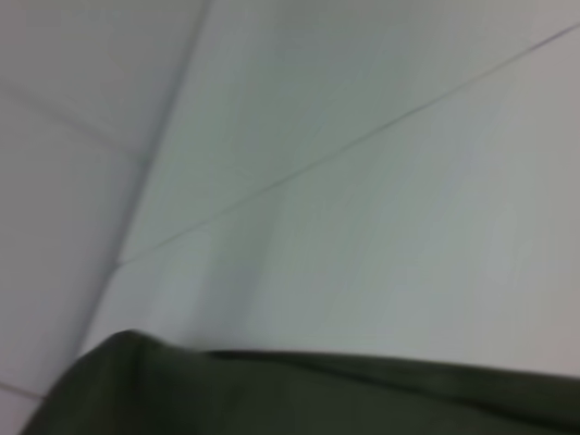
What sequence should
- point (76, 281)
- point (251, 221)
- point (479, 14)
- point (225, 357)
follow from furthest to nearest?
1. point (76, 281)
2. point (251, 221)
3. point (225, 357)
4. point (479, 14)

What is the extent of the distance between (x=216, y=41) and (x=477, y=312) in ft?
2.706

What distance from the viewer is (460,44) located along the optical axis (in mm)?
493

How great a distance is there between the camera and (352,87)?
0.603 meters

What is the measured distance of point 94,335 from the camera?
36.20 inches

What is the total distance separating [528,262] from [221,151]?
0.522 meters

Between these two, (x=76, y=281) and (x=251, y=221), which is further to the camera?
(x=76, y=281)

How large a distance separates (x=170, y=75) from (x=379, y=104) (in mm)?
702

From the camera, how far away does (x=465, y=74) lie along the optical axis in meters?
0.470

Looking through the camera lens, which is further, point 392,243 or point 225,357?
point 225,357

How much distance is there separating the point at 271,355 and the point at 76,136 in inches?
26.15

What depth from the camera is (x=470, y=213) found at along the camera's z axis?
1.319ft

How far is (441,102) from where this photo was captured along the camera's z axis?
0.479 metres

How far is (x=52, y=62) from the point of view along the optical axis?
1.047m

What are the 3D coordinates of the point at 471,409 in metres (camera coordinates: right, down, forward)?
(0.091, 0.096, 0.337)

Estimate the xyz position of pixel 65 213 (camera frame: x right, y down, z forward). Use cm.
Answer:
(-34.1, -0.6, 100.2)

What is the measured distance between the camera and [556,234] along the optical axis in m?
0.344

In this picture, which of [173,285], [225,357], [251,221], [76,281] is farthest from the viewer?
[76,281]

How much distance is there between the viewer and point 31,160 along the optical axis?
0.990m

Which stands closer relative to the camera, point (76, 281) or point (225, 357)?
point (225, 357)

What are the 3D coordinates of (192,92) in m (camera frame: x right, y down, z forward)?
(-0.159, -0.203, 1.065)

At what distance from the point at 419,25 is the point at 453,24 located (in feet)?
0.152

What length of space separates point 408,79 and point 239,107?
0.347 metres
